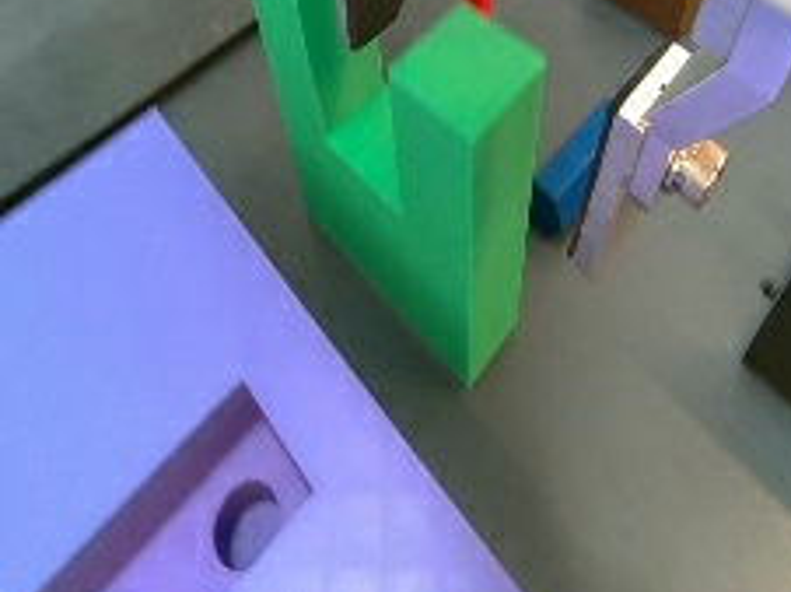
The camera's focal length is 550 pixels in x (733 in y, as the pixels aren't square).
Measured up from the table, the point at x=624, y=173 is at 106 mm.
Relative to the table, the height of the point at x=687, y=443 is 0 mm.
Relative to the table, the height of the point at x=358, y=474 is 53 mm.
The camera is 191 mm above the table.
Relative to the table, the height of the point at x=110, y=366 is 53 mm.
